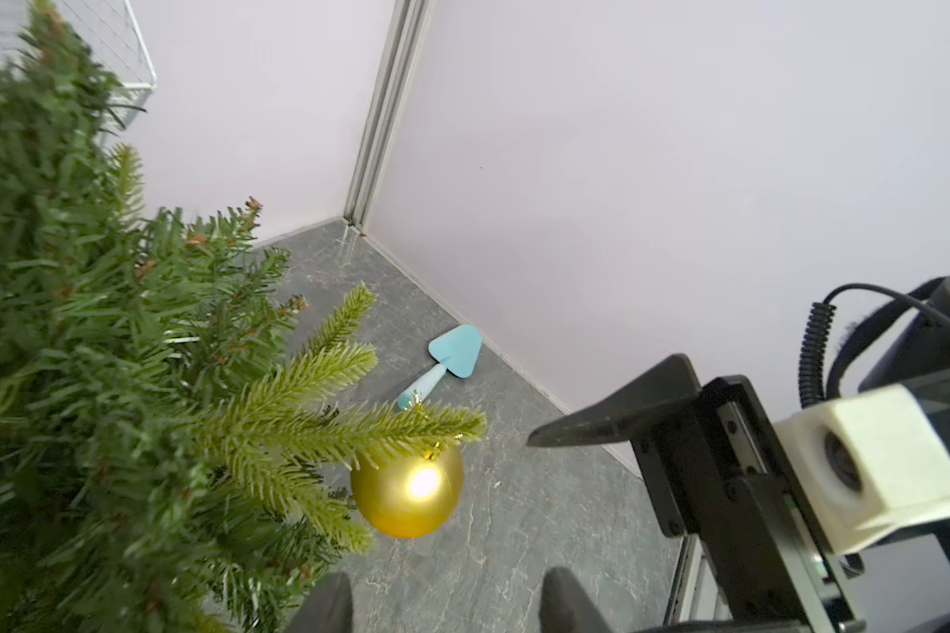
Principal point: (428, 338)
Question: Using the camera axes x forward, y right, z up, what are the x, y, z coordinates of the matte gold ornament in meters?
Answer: [0.204, -0.016, -0.063]

